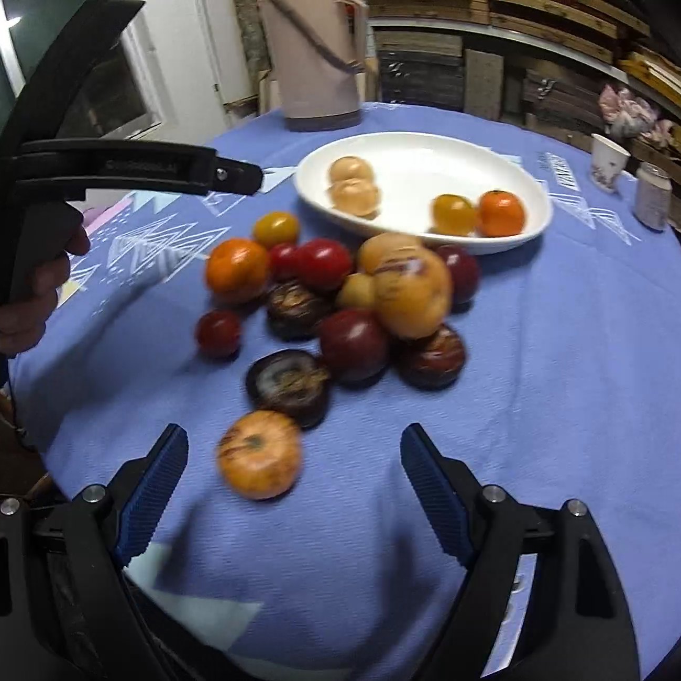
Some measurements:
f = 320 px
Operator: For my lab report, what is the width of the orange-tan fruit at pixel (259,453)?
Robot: Approximately 0.039 meters.
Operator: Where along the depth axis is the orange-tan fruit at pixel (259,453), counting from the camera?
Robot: That's 0.132 meters.
